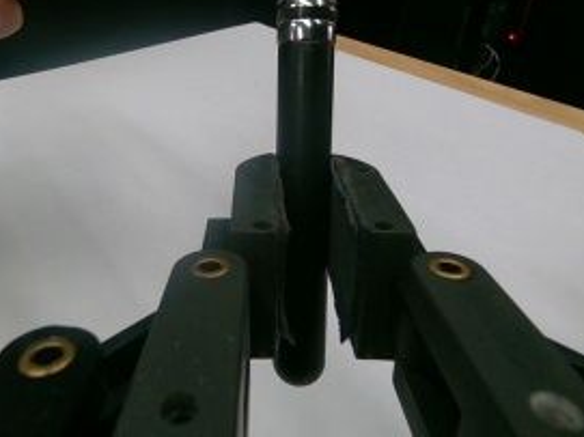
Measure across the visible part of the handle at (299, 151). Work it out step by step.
Physical size: about 1.0 cm
Endpoints: (275, 151), (329, 153)
Apparent size = sqrt((329 - 275)^2 + (153 - 151)^2) = 54 px
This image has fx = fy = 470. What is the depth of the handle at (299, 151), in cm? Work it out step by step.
Distance = focal length * physical size / apparent size = 470 * 1.0 / 54 = 8.7 cm
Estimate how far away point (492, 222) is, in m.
0.269
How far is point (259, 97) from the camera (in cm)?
41.3
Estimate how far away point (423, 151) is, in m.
0.337
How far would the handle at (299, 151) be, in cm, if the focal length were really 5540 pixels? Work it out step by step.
Distance = focal length * physical size / apparent size = 5540 * 1.0 / 54 = 102.6 cm
